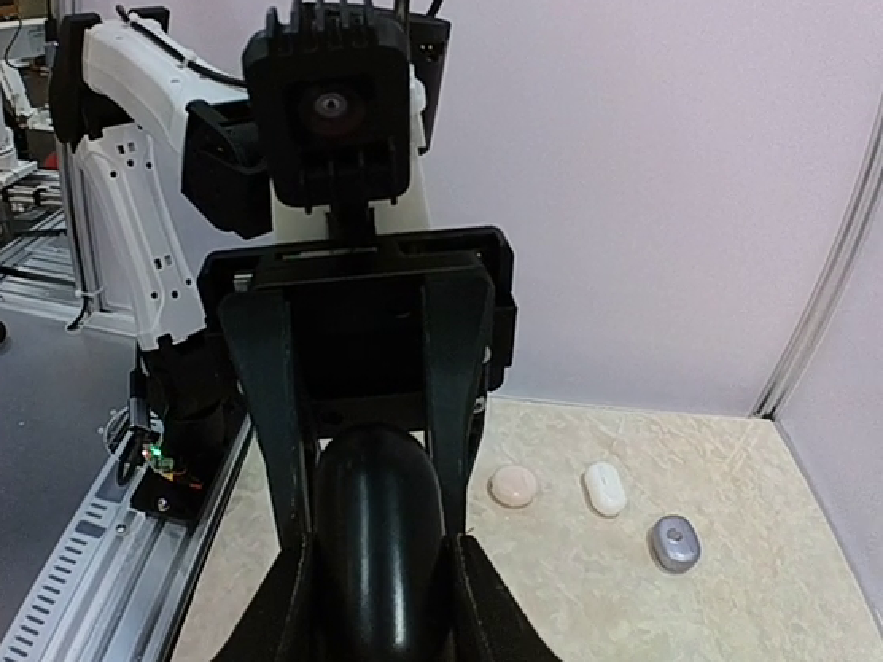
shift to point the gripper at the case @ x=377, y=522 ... 0.0 inches to the left / 0.6 inches up
